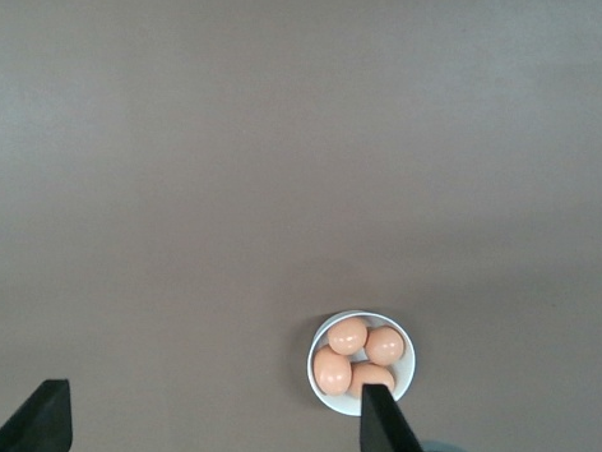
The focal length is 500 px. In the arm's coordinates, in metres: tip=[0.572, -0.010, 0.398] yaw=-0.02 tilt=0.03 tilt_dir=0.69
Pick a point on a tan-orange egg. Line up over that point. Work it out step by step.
Tan-orange egg: at (367, 372)
Spot straight below the gripper: (232, 232)
Offset right in the picture ≈ 0.146 m
Offset up in the picture ≈ -0.150 m
Picture right, in the arm's axes = (cos(yaw), sin(yaw)) = (cos(-0.02), sin(-0.02)) = (1.000, -0.020)
Picture up, in the arm's axes = (-sin(yaw), cos(yaw)) = (0.020, 1.000)
Move = offset right * picture right + offset up * picture up = 0.146 * (1.000, -0.020) + (-0.150) * (0.020, 1.000) = (0.143, -0.153) m
New position = tip + move = (0.572, -0.010) + (0.143, -0.153) = (0.715, -0.163) m
Length of the move = sqrt(0.143^2 + (-0.153)^2) = 0.209 m
Lined up before moving (within 0.02 m)? 0.209 >= 0.02, so no
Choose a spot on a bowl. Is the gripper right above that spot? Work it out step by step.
Bowl: at (345, 404)
Spot straight below the gripper: (232, 232)
Offset right in the picture ≈ 0.123 m
Offset up in the picture ≈ -0.188 m
Picture right, in the arm's axes = (cos(yaw), sin(yaw)) = (cos(-0.02), sin(-0.02)) = (1.000, -0.020)
Picture up, in the arm's axes = (-sin(yaw), cos(yaw)) = (0.020, 1.000)
Move = offset right * picture right + offset up * picture up = 0.123 * (1.000, -0.020) + (-0.188) * (0.020, 1.000) = (0.119, -0.190) m
New position = tip + move = (0.572, -0.010) + (0.119, -0.190) = (0.691, -0.200) m
Length of the move = sqrt(0.119^2 + (-0.190)^2) = 0.224 m
Lined up (within 0.02 m)? 0.224 >= 0.02, so no
